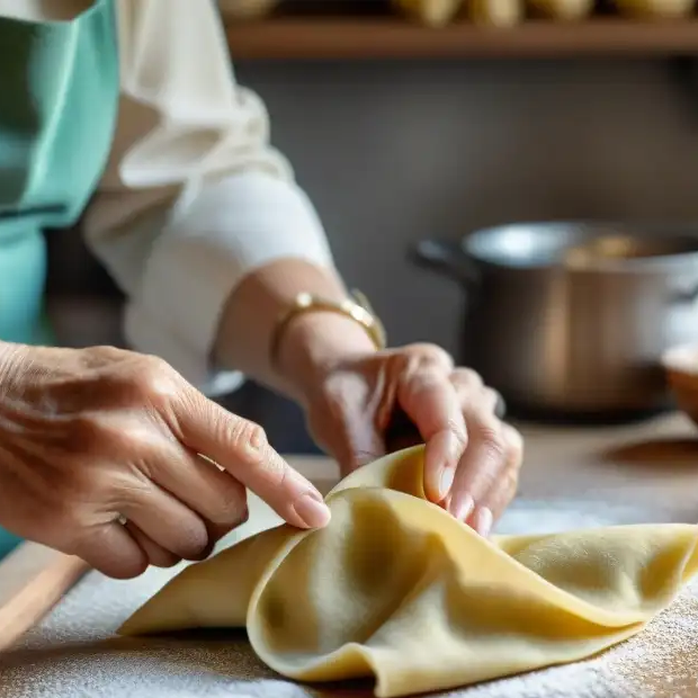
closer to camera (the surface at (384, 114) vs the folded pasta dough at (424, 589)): folded pasta dough at (424, 589)
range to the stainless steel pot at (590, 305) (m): 1.52
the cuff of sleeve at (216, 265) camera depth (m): 1.38
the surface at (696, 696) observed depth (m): 1.02
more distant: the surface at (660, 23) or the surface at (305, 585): surface at (660, 23)
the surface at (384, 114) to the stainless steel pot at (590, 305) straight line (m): 0.42
